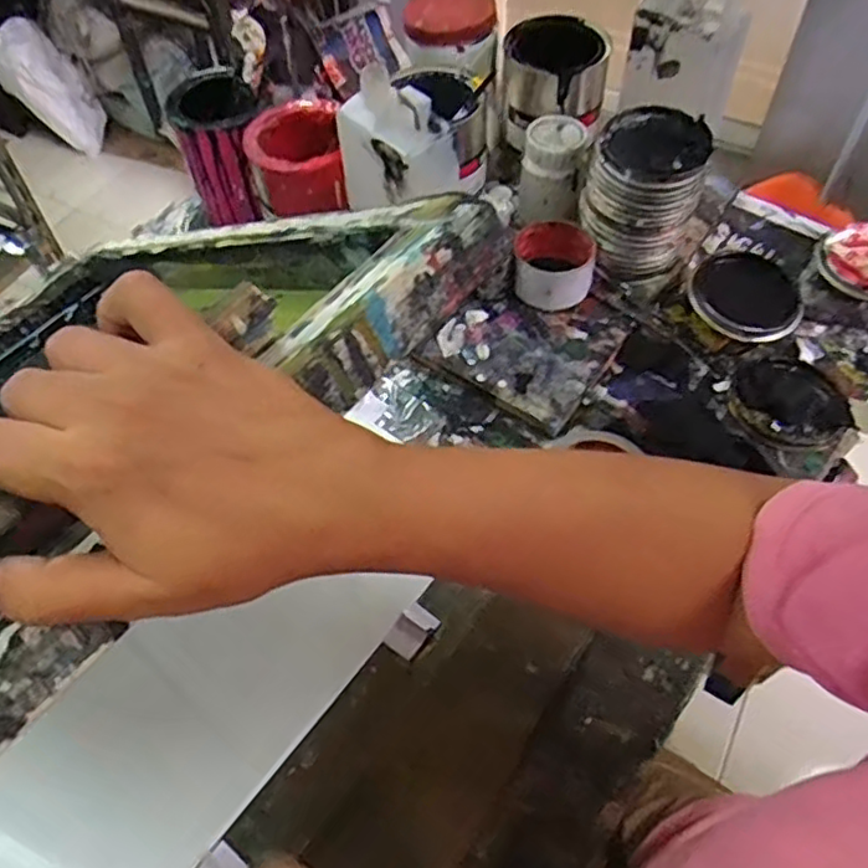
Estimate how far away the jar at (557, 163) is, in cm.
76.3
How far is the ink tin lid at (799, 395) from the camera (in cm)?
66.8
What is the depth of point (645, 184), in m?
0.653
